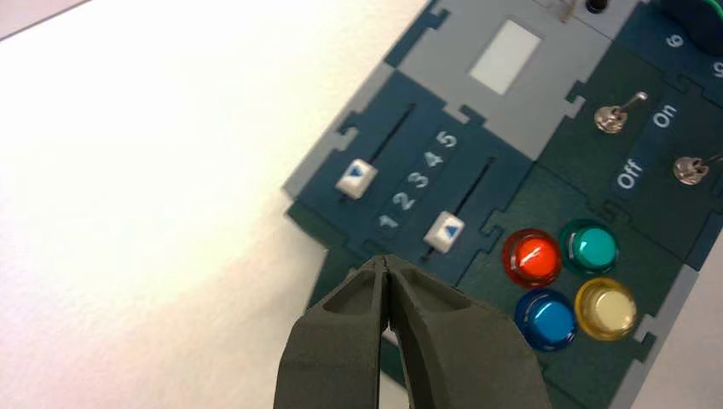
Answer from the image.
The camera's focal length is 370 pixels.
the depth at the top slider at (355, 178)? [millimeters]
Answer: Looks like 193 millimeters.
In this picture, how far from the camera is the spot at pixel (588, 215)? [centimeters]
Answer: 20.9 centimeters or so.
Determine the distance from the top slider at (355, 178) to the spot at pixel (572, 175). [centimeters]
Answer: Somewhere around 12.7 centimeters.
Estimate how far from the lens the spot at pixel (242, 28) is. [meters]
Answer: It's roughly 0.321 meters from the lens.
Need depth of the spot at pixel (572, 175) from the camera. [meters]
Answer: 0.213 meters or so.
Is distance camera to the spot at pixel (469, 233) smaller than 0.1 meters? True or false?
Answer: False.
